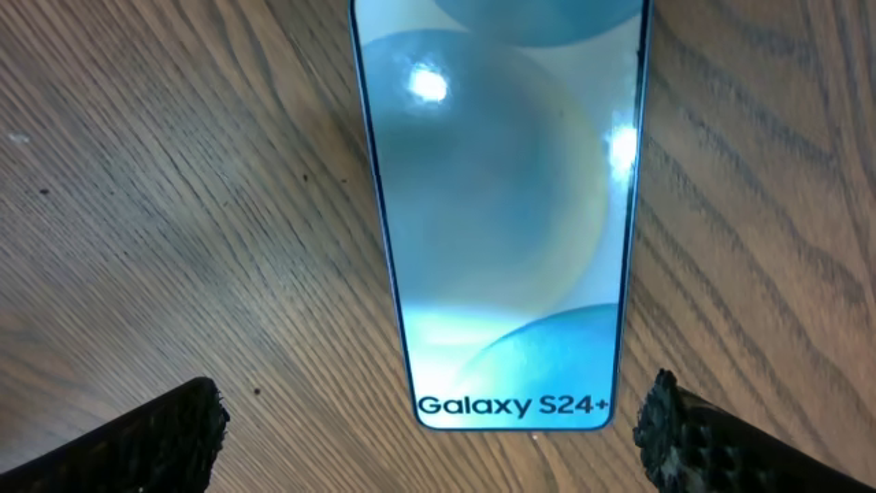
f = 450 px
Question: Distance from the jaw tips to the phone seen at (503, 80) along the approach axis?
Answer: ~5 cm

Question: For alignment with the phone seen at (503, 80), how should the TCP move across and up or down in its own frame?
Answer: 2 cm right, 6 cm up

